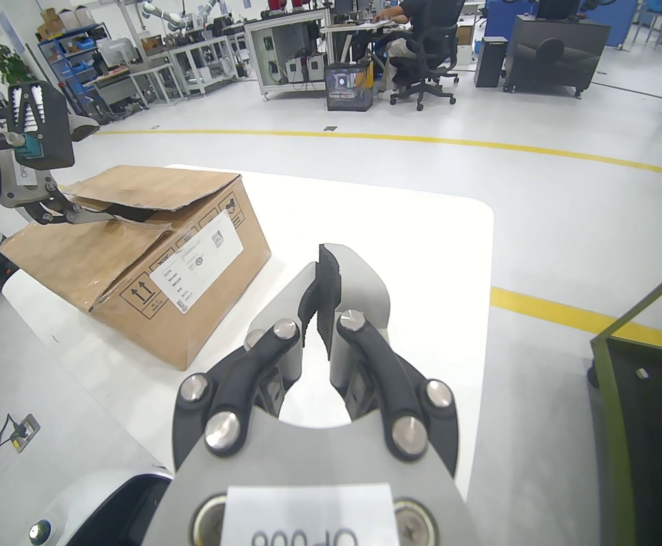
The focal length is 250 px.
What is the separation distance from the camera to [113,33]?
13.775 feet

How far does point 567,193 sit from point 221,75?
17.869 feet

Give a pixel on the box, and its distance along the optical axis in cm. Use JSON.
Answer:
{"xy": [155, 248], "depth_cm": 27.0}

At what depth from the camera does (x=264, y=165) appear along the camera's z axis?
2077 millimetres

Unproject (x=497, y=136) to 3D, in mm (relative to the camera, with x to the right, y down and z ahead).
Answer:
(1392, -1019, 1875)

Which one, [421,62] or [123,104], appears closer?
[421,62]

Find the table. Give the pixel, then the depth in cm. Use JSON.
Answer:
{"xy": [388, 233], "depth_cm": 46.4}

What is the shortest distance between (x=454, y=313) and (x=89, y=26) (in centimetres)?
720.0

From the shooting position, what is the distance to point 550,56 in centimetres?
211.5

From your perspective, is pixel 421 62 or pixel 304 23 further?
pixel 304 23

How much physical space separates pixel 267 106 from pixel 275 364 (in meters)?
3.814

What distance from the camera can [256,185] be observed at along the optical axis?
65.6 centimetres

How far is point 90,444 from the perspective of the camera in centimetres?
83.7

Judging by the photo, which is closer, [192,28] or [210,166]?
[210,166]

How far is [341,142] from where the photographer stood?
214.5 cm

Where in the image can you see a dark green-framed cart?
(620,362)

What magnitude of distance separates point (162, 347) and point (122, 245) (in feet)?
0.430

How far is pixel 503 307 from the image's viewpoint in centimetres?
95.3

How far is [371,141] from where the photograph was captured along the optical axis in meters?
2.085

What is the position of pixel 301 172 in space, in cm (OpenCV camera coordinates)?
(-16.5, -70.0, 190.1)
